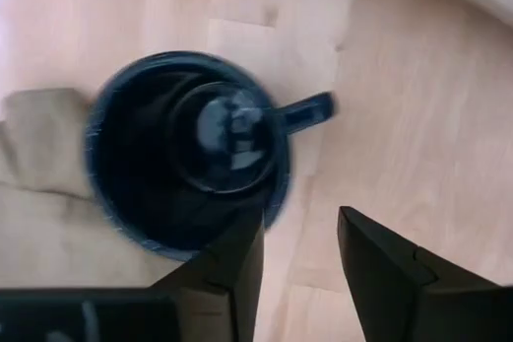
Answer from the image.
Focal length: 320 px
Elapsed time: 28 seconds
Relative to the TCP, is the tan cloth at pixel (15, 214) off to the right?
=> no
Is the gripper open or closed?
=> It is open
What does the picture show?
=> A gripper is above a light wooden surface with a dark blue bowl-like container holding a smaller handled cup, next to a beige cloth.
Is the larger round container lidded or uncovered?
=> Uncovered
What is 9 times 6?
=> 9 times 6 is 54.
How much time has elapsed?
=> 28 seconds have elapsed.
